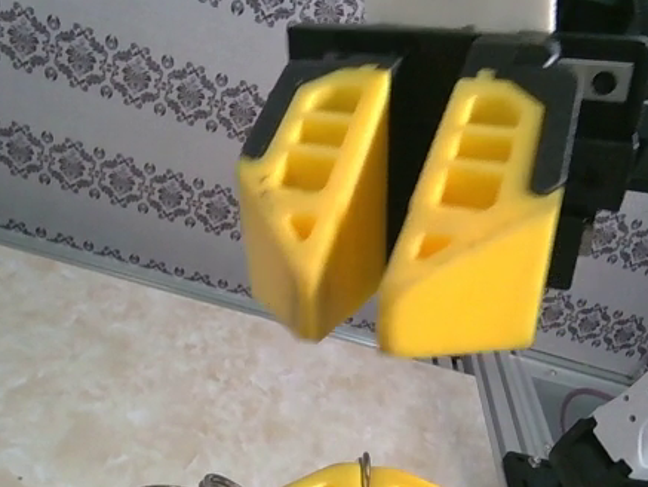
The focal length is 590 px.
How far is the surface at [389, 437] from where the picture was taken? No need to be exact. 0.61 m
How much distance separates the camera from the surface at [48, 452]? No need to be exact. 0.49 m
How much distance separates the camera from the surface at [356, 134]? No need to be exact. 0.12 m
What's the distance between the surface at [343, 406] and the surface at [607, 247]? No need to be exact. 0.40 m
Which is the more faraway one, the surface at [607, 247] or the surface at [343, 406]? The surface at [607, 247]
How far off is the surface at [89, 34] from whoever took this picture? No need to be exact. 0.65 m
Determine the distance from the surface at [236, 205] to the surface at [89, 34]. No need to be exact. 0.24 m
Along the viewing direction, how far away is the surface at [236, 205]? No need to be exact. 0.74 m
